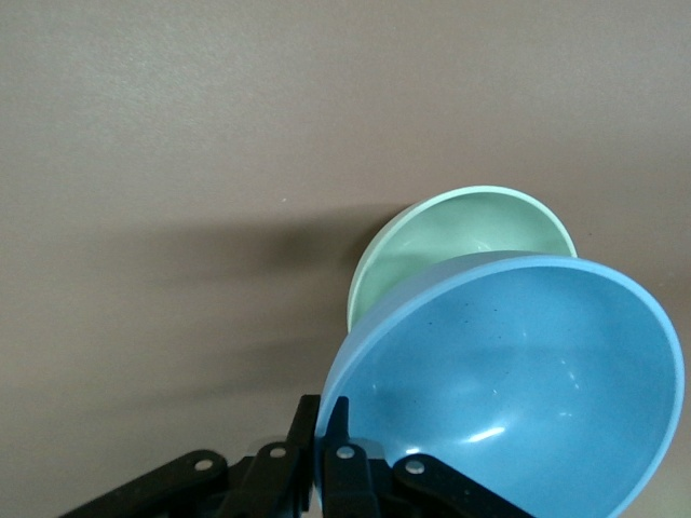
Camera distance of the brown table seen at (x=173, y=162), in cm? A rough figure will do. Just the number.
21

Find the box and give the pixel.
No box visible

What depth would a depth sensor at the camera report for pixel (x=300, y=343), in cm? A rough figure will do. Just the number.
26

What's the distance between the green bowl seen at (x=459, y=240) and pixel (x=31, y=475), in cm? A rough figure will do. Just the number.
28

